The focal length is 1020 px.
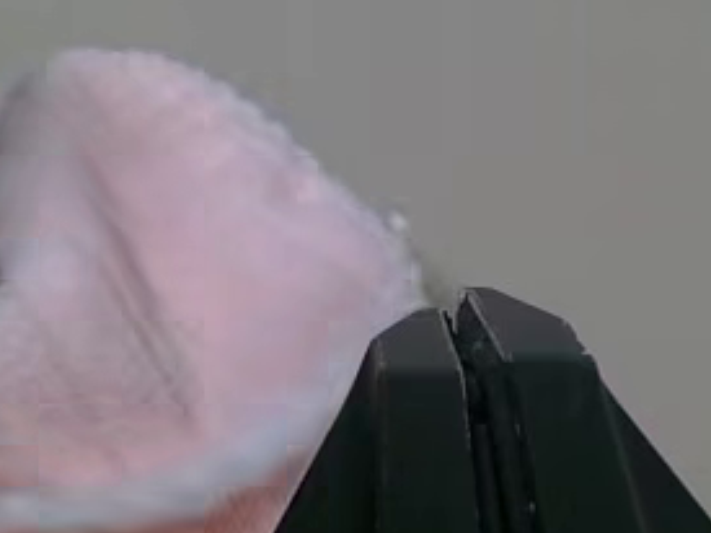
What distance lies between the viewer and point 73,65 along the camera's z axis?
222 mm

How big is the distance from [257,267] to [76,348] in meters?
0.036

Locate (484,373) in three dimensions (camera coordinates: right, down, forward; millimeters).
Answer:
(10, 8, 77)

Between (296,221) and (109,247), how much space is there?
36 millimetres

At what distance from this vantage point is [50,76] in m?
0.221

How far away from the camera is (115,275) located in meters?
0.191

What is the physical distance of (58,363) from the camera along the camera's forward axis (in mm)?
170

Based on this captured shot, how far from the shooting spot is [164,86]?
222 millimetres

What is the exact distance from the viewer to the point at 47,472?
158mm

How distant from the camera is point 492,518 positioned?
6.7 cm

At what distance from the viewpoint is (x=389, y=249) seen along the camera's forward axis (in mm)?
194

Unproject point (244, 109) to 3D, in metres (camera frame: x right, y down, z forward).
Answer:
(-0.024, -0.035, 0.228)

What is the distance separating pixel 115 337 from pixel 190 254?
26 mm

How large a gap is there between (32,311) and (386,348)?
0.116 metres

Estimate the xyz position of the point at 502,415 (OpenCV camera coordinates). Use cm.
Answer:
(1.0, 1.0, 7.2)

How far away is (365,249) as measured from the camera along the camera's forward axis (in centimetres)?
19.2
